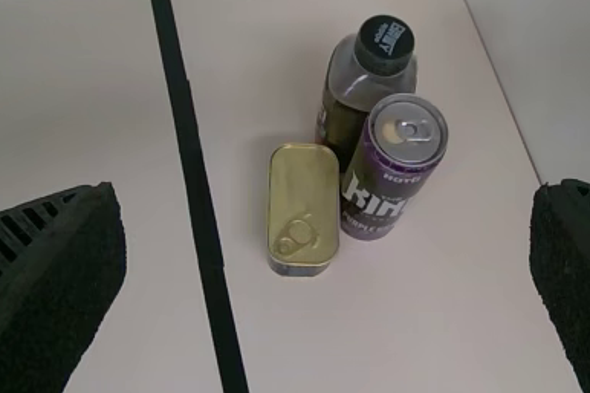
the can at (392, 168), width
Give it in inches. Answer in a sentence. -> The can at (392, 168) measures 2.0 in across.
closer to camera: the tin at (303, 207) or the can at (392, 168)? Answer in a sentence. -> Of the can at (392, 168) and the tin at (303, 207), the one nearer the lens is the can.
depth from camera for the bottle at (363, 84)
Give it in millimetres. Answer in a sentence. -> The distance between the lens and the bottle at (363, 84) is 427 mm.
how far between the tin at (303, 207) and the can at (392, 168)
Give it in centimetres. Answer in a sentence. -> distance from the tin at (303, 207) to the can at (392, 168) is roughly 10.7 cm
